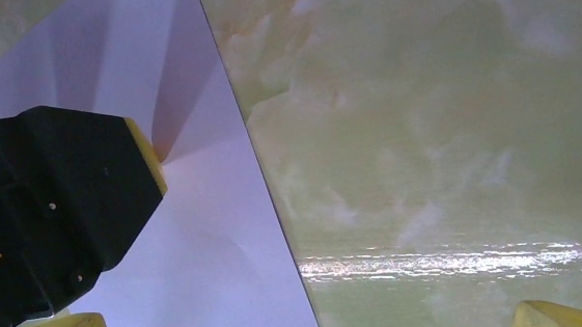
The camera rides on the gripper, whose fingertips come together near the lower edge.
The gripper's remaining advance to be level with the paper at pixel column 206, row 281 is 93 mm.
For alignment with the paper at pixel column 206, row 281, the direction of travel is left.
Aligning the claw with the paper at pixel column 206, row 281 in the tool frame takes 50 mm to the left and 67 mm down.
